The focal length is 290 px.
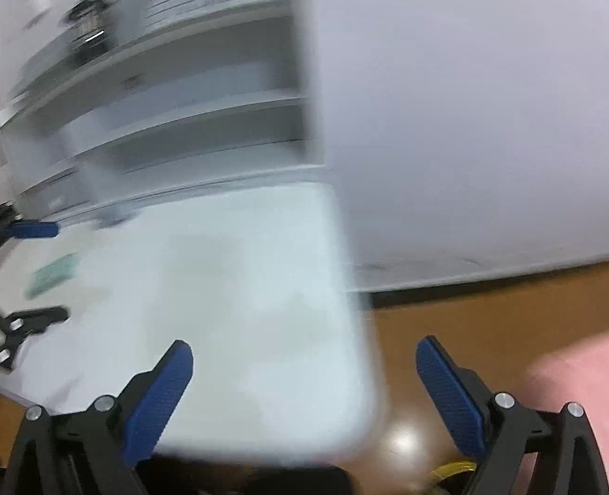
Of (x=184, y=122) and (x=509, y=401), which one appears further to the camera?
(x=184, y=122)

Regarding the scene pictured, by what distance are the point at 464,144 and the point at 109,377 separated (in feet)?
2.854

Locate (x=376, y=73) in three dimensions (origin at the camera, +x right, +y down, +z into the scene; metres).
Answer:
(0.157, -0.388, 0.540)

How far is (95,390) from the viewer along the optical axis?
0.216 metres

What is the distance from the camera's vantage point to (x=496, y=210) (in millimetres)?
800

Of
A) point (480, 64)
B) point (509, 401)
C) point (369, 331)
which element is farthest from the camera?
point (369, 331)

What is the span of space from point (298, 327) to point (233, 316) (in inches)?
2.75

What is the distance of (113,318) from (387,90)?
2.213ft

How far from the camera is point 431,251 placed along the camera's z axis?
3.024ft

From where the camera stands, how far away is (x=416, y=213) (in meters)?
0.812

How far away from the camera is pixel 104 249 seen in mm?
407

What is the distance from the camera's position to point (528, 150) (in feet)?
2.115

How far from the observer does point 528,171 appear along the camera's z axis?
69.2cm

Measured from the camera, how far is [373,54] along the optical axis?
0.510 meters

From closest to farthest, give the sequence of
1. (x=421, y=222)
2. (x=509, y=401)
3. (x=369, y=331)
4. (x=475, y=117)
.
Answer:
(x=509, y=401)
(x=475, y=117)
(x=421, y=222)
(x=369, y=331)

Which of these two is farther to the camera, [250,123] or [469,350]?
[469,350]

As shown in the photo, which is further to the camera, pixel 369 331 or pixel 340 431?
pixel 369 331

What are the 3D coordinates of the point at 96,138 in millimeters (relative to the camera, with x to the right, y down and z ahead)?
(-481, -262, 505)

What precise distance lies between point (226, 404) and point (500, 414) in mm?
214

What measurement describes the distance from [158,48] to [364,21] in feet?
1.357

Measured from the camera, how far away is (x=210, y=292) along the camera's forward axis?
31.2cm

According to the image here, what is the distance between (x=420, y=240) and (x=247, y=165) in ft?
1.972

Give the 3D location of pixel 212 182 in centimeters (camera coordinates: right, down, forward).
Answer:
(-17.6, -12.6, 52.6)
